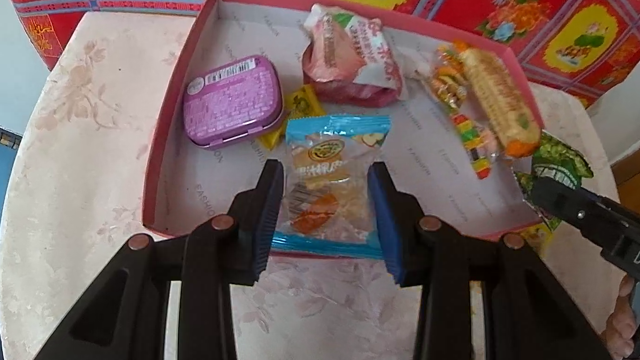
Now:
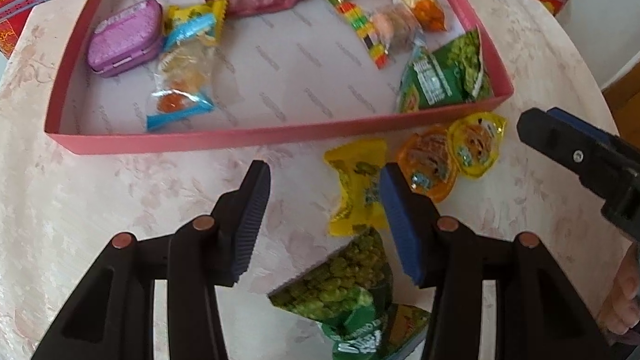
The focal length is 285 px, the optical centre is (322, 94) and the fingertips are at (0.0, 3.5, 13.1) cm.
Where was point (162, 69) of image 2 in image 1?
[290, 161]
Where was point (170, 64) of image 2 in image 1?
[299, 158]
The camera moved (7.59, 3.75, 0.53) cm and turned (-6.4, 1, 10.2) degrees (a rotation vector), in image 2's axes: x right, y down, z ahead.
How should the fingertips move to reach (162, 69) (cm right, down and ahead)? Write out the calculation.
Same point in image 1: (290, 161)
Lens distortion: too large to triangulate
Depth by eye: about 14.0 cm
Right of the camera: about -8.9 cm
Down from the camera: about -1.4 cm
Offset = (right, down, depth) - fingertips = (-8.9, -1.4, 14.0) - (0.0, 3.5, 13.1) = (-8.9, -4.9, 0.9) cm
Is that point where the fingertips would close? no
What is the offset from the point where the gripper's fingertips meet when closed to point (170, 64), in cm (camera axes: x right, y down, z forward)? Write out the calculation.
Same point in image 1: (299, 158)
Lens distortion: too large to triangulate
Depth by eye: about 13.9 cm
Right of the camera: about -8.3 cm
Down from the camera: about -1.6 cm
Offset = (right, down, depth) - fingertips = (-8.3, -1.6, 13.9) - (0.0, 3.5, 13.1) = (-8.3, -5.1, 0.8) cm
Is that point where the fingertips would close? no
